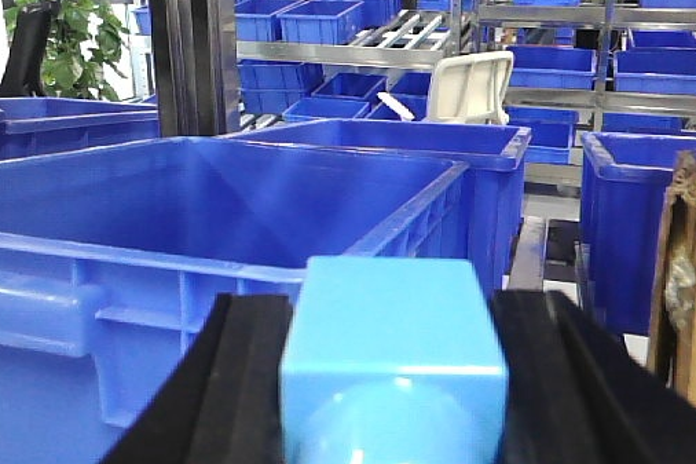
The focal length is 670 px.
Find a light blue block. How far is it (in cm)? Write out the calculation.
Position in the image: (394, 375)
Endpoints: (281, 383), (506, 383)
Span in pixels = 506 − 281 = 225 px
Physical span ≈ 2.9 cm
Depth = focal length × physical span ÷ span in pixels = 670 × 2.9 ÷ 225 = 8.6 cm
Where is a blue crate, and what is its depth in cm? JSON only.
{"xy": [91, 258], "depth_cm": 28.0}
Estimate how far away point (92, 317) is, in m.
0.287
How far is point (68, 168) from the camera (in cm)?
56.1
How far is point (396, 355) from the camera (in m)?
0.089
